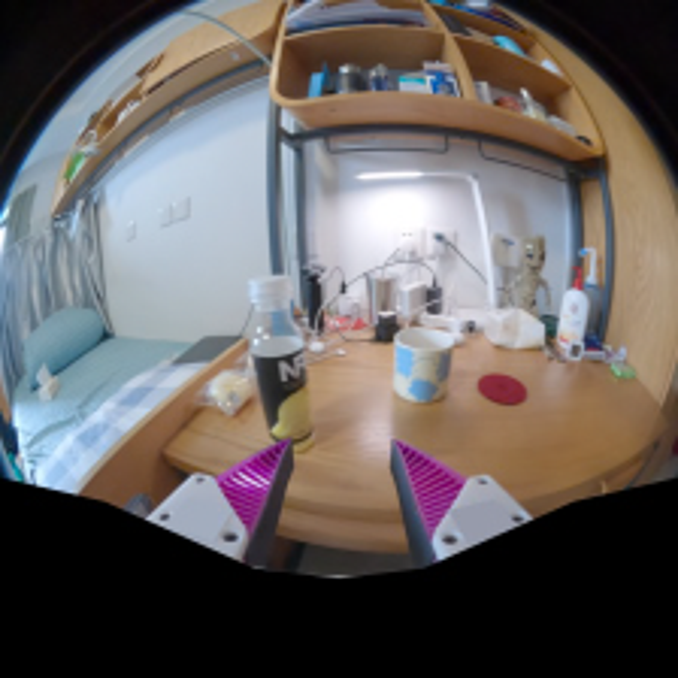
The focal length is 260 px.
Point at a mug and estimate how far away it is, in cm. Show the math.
Location: (425, 367)
Opposite edges: (394, 364), (449, 364)
Size in pixels = 449 − 394 = 55 px
Physical size ≈ 8.0 cm
Depth = focal length × physical size / size in pixels = 260 × 8.0 / 55 = 37.8 cm
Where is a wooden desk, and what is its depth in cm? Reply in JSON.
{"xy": [516, 443], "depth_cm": 26.7}
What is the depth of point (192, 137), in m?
0.637
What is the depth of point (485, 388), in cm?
39.1
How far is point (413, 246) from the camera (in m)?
0.652
